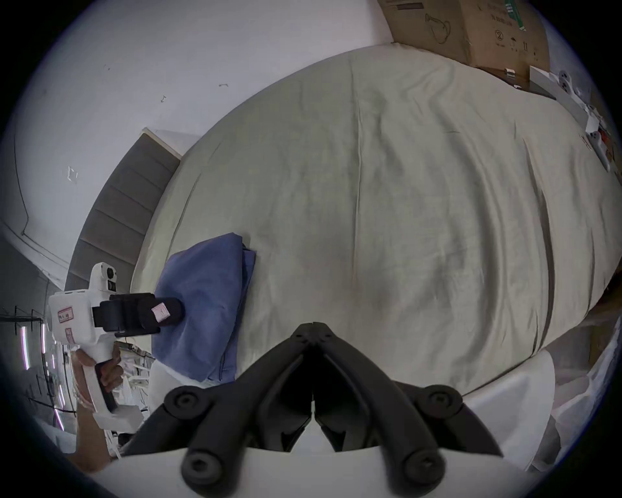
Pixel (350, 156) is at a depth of 0.222 m.
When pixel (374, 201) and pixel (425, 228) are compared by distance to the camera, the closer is pixel (425, 228).
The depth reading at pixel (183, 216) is 0.421 m.
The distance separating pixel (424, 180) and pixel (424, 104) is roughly 0.181 m.
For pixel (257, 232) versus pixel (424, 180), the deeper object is pixel (257, 232).
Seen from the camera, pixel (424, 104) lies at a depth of 0.201 m.
